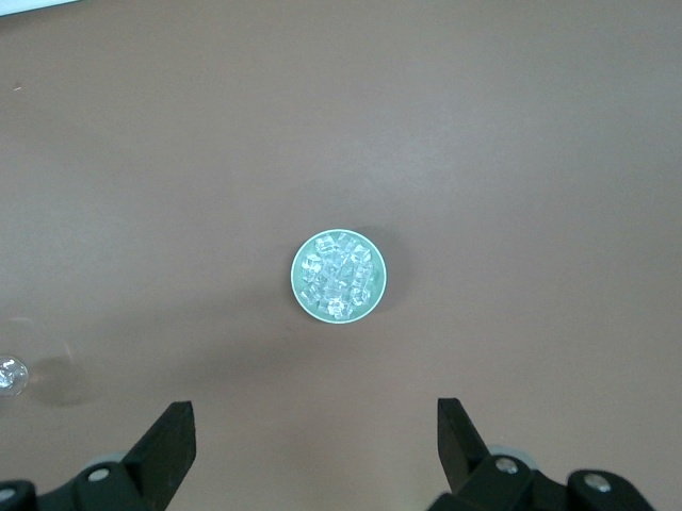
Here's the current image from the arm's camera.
### does point (628, 435) sit further than 100 cm away from the lens
True or false?
False.

### Depth estimate for point (588, 200), please. In centimetres, please.
61 cm.

### Point (526, 102) — depth? In centimetres, please.
60 cm.

### Roughly how far is point (526, 102) from point (588, 200) in the actual scene? In centimetres, please.
17 cm.

